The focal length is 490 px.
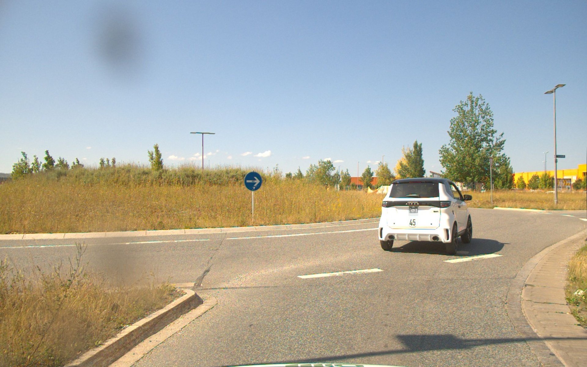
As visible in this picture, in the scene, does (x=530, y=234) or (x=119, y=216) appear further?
(x=119, y=216)

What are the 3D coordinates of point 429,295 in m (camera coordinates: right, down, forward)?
(1.69, 1.42, 6.36)

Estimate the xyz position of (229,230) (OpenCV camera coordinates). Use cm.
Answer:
(-193, 133, 1377)

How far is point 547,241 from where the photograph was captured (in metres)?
11.4

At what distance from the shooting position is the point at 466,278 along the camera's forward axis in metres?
7.39

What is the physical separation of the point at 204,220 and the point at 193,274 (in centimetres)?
687

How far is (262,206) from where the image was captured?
1703cm

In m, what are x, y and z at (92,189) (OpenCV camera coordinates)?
(-7.47, 0.31, 17.88)

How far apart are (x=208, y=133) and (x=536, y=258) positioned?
148 ft

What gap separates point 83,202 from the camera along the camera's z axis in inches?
666

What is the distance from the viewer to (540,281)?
7162mm

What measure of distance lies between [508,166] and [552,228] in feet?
181

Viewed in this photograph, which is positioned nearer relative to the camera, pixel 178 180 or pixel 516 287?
pixel 516 287

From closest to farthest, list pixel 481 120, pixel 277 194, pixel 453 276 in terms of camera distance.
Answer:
pixel 453 276
pixel 277 194
pixel 481 120

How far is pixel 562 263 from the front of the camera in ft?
28.6

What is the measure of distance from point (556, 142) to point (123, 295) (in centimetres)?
3023

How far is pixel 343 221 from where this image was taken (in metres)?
16.0

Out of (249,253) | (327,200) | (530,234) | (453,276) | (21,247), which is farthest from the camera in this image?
(327,200)

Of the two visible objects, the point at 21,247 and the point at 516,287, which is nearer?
the point at 516,287

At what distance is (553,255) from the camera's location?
950 cm

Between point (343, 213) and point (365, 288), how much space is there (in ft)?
33.8

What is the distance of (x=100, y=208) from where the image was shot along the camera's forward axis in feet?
52.5

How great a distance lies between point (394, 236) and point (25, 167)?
62.3m
